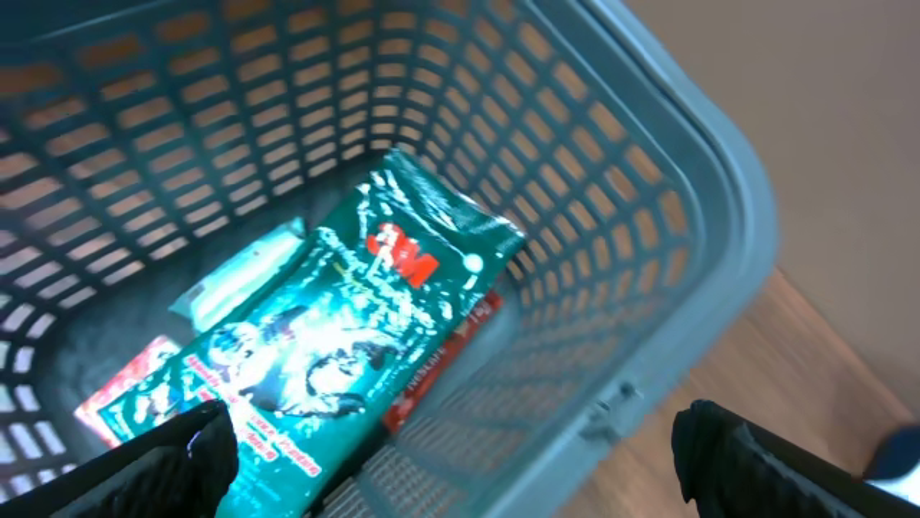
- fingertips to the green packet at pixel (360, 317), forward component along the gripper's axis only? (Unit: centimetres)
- 22.3 centimeters
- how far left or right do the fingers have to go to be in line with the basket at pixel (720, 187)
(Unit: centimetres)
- right 14.3 centimeters
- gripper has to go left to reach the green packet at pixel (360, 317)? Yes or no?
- yes
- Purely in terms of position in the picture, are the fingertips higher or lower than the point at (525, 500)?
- higher
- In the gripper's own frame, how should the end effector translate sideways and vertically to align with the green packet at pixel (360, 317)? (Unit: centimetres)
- left 7.4 centimeters / down 11.9 centimeters
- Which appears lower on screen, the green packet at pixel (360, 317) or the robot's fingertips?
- the robot's fingertips
